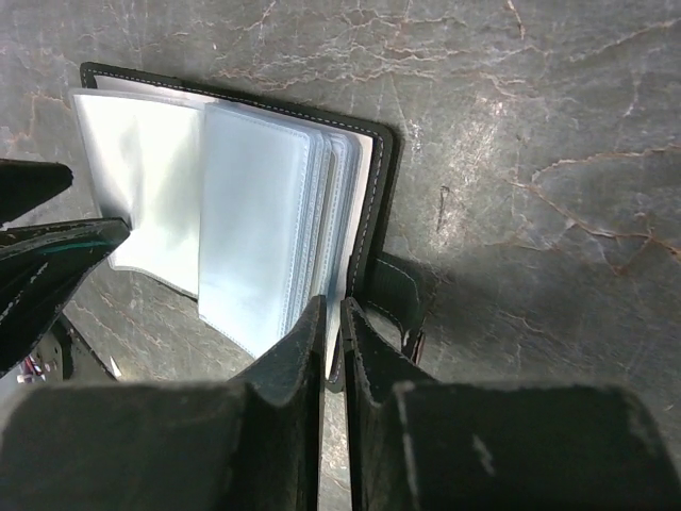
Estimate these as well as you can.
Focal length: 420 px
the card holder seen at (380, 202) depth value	13 cm
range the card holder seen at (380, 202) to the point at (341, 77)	4 cm
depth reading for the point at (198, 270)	19 cm
